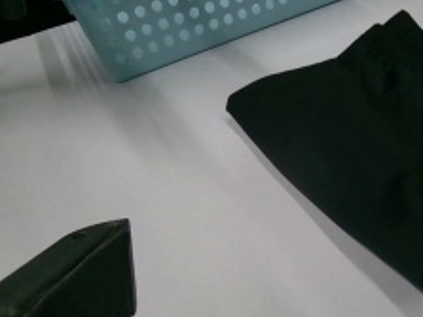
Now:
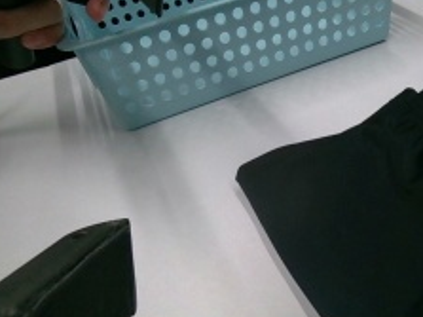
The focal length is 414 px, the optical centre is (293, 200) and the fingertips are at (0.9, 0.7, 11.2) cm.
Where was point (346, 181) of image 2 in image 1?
[326, 98]
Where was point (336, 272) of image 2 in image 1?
[322, 165]
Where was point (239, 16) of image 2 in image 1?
out of view
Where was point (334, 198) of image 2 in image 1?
[317, 112]
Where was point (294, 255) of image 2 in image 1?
[283, 159]
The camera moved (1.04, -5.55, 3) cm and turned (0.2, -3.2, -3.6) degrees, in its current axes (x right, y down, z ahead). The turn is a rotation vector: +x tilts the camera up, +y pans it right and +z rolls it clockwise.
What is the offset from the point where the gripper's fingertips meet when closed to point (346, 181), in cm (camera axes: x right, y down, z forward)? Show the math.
Same point in image 1: (326, 98)
Lens distortion: small
Corrected for the turn = (326, 98) rotated by (-0.2, 3.2, 3.6) degrees = (356, 102)
Shift in y = 102 - 181 = -79 px
Pixels from centre = 102 - 200 = -98 px
Depth = (focal length * move down - pixels from centre * move ahead) / shift = (414 * (-5.55) - (-98) * 3) / (-79) = (-2297.7 - (-294)) / (-79) = -2003.7 / (-79) = 25.4 cm
Right of the camera = (x - centre x) * depth / focal length = (346 - 293) * 25.4 / 414 = 3.3 cm
Down from the camera = (y - centre y) * depth / focal length = (181 - 200) * 25.4 / 414 = -1.2 cm
From the fingertips = (right, down, depth) - fingertips = (3.3, -1.2, 25.4) - (0.9, 0.7, 11.2) = (2.4, -1.9, 14.2) cm
Between the fingers? no
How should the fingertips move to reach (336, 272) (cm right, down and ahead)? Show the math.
Same point in image 1: (322, 165)
Lens distortion: small
Corrected for the turn = (322, 165) rotated by (-0.2, 3.2, 3.6) degrees = (347, 169)
Shift in y = 169 - 272 = -103 px
Pixels from centre = 169 - 200 = -31 px
Depth = (focal length * move down - pixels from centre * move ahead) / shift = (414 * (-5.55) - (-31) * 3) / (-103) = (-2297.7 - (-93)) / (-103) = -2204.7 / (-103) = 21.4 cm
Right of the camera = (x - centre x) * depth / focal length = (336 - 293) * 21.4 / 414 = 2.2 cm
Down from the camera = (y - centre y) * depth / focal length = (272 - 200) * 21.4 / 414 = 3.7 cm
From the fingertips = (right, down, depth) - fingertips = (2.2, 3.7, 21.4) - (0.9, 0.7, 11.2) = (1.3, 3.0, 10.2) cm
Between the fingers? no
